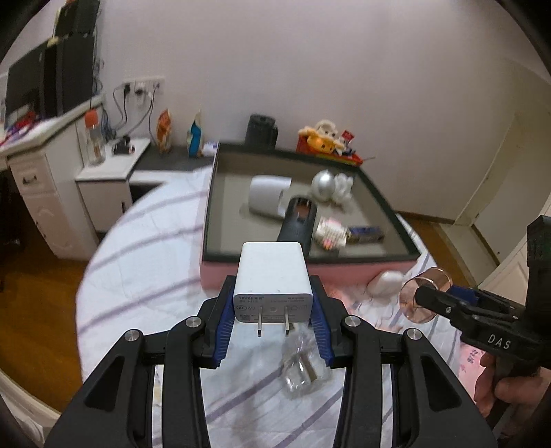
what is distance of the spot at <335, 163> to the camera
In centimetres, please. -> 38.6
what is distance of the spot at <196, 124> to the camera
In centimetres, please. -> 85.0
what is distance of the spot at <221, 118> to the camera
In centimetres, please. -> 99.3
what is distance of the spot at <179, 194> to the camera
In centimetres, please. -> 29.7
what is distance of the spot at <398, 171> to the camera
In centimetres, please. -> 143.9
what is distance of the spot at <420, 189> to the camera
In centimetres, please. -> 162.0
